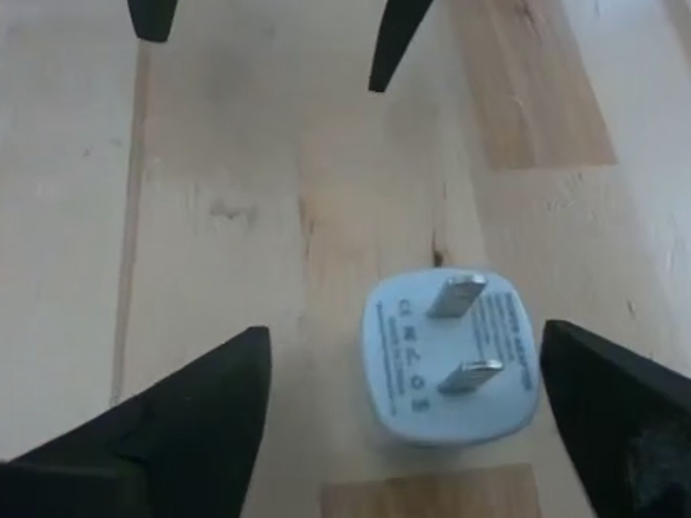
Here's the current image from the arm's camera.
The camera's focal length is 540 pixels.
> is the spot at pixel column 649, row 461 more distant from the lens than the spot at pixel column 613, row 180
no
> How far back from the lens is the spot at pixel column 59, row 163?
about 14 cm
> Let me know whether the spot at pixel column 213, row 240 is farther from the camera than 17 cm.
no
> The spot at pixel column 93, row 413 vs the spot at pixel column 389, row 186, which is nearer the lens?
the spot at pixel column 93, row 413
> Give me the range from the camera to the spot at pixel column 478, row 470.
about 12 cm
